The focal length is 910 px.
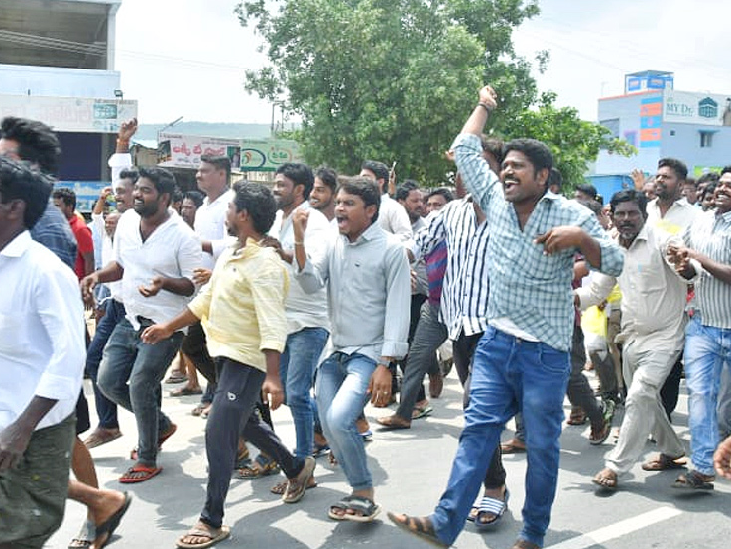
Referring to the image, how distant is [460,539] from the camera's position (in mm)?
4666

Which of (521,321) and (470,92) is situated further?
(470,92)

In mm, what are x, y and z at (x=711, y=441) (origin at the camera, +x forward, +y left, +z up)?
(5260, -1899, -916)

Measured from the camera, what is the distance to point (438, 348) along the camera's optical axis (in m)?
7.42

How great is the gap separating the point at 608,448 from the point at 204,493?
9.40 feet

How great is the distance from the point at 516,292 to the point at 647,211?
282cm

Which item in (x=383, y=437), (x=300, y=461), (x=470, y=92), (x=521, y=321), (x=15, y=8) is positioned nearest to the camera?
(x=521, y=321)

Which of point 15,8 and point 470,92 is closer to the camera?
point 470,92

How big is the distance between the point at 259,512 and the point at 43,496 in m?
2.06

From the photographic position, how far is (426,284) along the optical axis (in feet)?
24.3

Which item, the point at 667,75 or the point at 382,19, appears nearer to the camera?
the point at 382,19

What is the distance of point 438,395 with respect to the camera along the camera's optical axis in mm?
8144

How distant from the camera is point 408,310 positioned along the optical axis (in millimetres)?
4873

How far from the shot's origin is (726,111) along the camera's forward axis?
60.6 metres

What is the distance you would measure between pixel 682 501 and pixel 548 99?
21.2m

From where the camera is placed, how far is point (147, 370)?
16.8 ft

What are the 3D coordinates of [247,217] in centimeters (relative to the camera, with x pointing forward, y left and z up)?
(464, 60, 29)

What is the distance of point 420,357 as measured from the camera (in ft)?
22.2

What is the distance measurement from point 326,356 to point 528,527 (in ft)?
4.73

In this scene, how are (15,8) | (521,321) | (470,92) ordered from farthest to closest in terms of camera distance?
(15,8), (470,92), (521,321)

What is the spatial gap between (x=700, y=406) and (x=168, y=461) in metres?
3.21

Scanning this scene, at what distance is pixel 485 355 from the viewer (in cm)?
428

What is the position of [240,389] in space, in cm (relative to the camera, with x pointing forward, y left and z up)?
(453, 62, -57)
